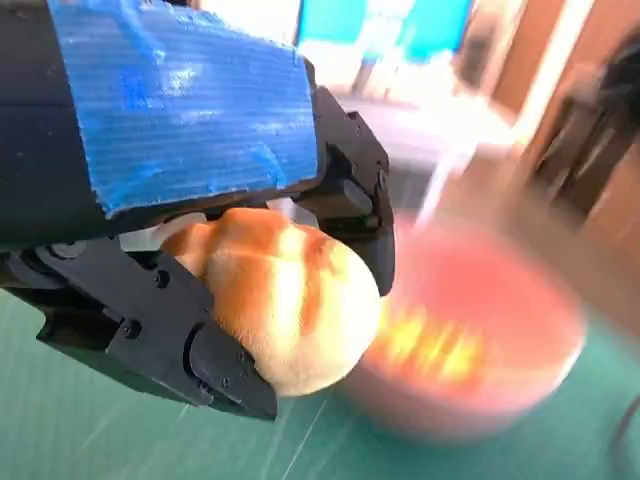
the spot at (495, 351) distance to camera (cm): 32.2
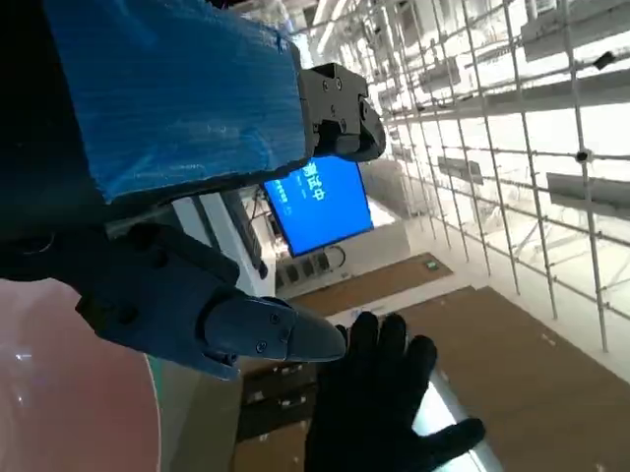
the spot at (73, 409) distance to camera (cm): 30.1
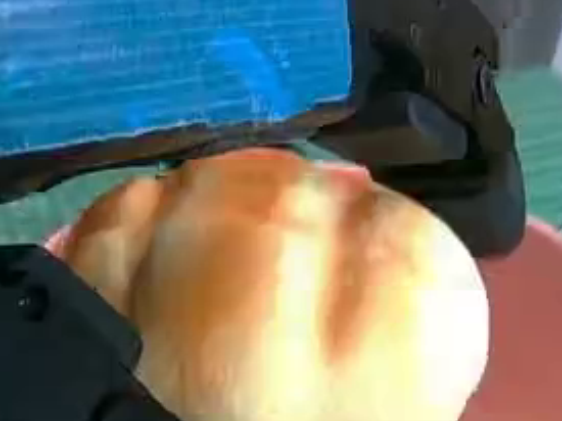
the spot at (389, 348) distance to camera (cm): 11.2
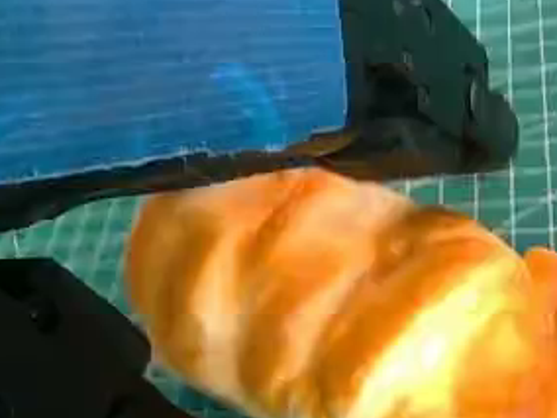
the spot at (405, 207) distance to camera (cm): 15.5
